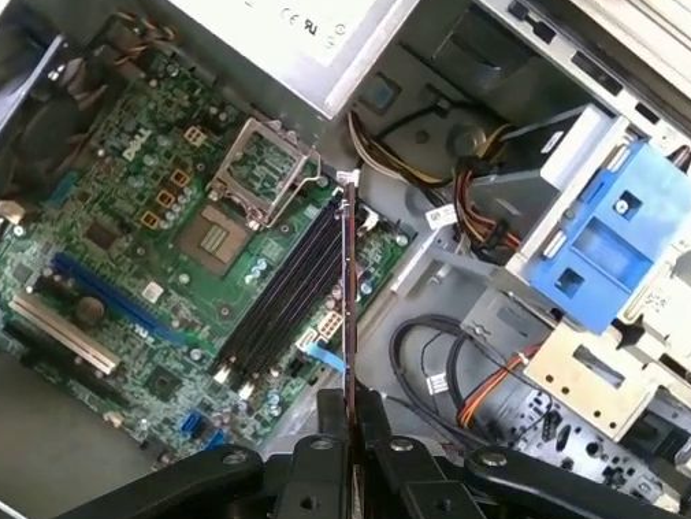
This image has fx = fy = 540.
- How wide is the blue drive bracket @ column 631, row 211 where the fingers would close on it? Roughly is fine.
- 2 in wide.
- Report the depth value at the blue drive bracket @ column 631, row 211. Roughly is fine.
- About 10 in from the camera.
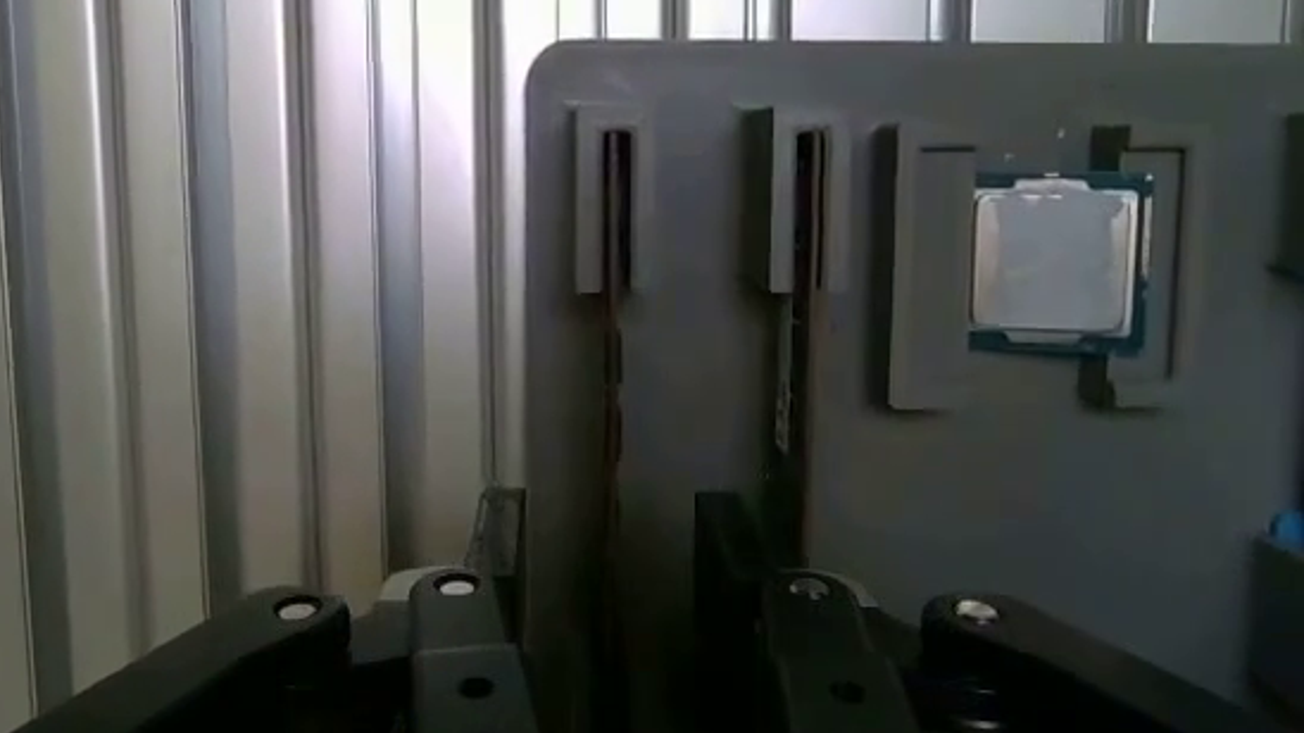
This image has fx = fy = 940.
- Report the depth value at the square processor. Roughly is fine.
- About 7 in from the camera.
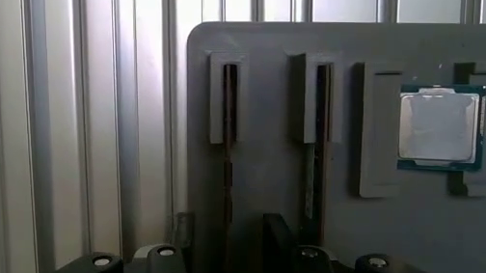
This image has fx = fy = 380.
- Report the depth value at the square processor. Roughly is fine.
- About 6 in from the camera.
